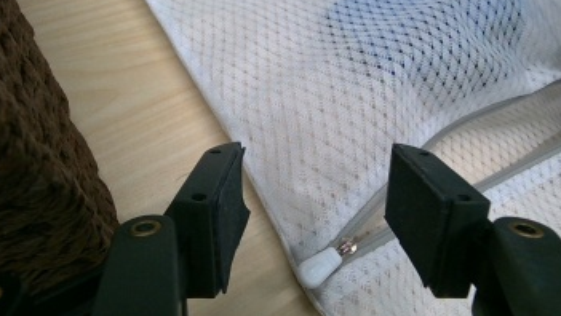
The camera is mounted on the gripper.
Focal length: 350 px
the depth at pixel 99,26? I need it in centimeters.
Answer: 19.7
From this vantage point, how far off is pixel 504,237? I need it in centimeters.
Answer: 6.7
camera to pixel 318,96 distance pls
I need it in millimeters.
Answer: 172
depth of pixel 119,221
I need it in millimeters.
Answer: 146
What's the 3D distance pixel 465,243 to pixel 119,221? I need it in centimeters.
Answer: 13.0
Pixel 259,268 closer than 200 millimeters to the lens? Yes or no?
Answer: yes
